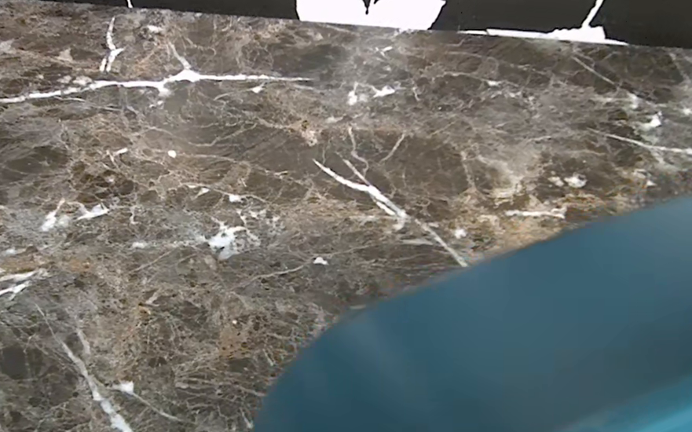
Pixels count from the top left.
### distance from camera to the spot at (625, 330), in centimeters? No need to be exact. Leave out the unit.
7

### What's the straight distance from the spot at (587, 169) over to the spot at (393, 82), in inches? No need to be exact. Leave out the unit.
6

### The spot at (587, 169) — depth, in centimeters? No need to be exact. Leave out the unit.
44

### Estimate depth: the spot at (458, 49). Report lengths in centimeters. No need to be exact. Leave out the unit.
51

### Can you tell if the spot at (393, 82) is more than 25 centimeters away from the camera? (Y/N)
Y

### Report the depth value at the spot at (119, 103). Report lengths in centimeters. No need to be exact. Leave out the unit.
40

